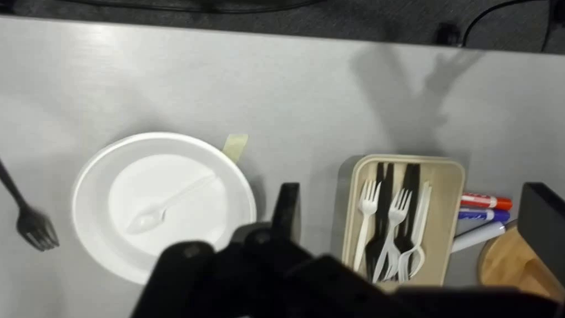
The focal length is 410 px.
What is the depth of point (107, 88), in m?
0.482
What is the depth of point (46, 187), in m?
0.508
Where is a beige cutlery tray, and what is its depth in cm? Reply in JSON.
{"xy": [442, 171], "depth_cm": 55.5}
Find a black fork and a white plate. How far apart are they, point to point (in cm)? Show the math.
Black fork: at (35, 228), depth ~ 51.2 cm
White plate: at (151, 164), depth ~ 51.5 cm
Difference in the image plane ~ 16.5 cm
Depth difference = 51.5 - 51.2 = 0.3 cm
Straight-line distance = sqrt(difference in the image plane**2 + depth difference**2) = sqrt(16.5**2 + 0.3**2) = 16.5 cm
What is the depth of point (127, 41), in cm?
46.9
